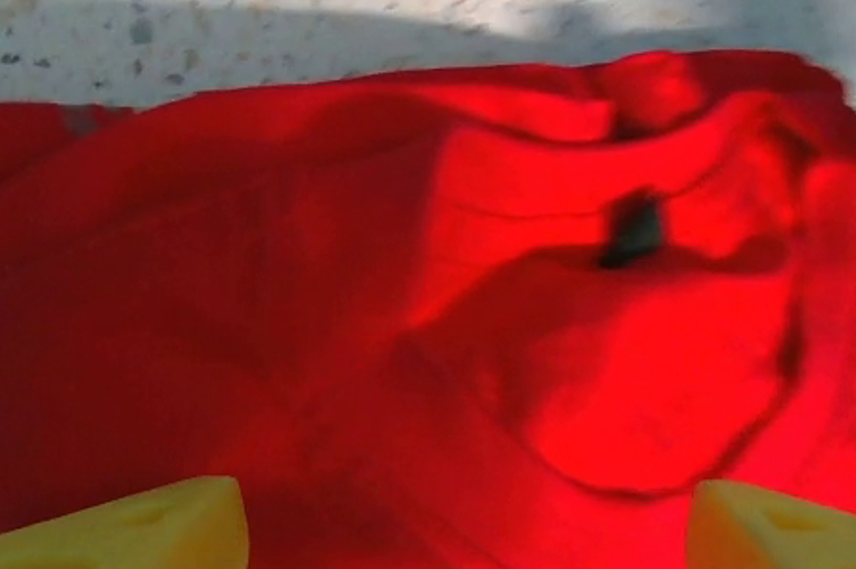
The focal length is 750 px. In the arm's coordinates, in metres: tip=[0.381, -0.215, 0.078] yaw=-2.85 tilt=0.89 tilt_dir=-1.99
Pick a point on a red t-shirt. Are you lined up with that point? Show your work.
Red t-shirt: at (417, 361)
Going straight down, the gripper lands at: (354, 488)
Offset right in the image ≈ 0.012 m
Offset up in the image ≈ 0.019 m
Image right, in the arm's axes = (cos(yaw), sin(yaw)) = (cos(-2.85), sin(-2.85)) = (-0.958, -0.287)
Image up, in the arm's axes = (-sin(yaw), cos(yaw)) = (0.287, -0.958)
Move = offset right · image right + offset up · image up = 0.012 · (-0.958, -0.287) + 0.019 · (0.287, -0.958) = (-0.006, -0.022) m
Target = tip + move = (0.381, -0.215) + (-0.006, -0.022) = (0.375, -0.237) m
Distance to move = √((-0.006)² + (-0.022)²) = 0.023 m
Lined up (within 0.02 m)? 0.023 ≥ 0.02, so no
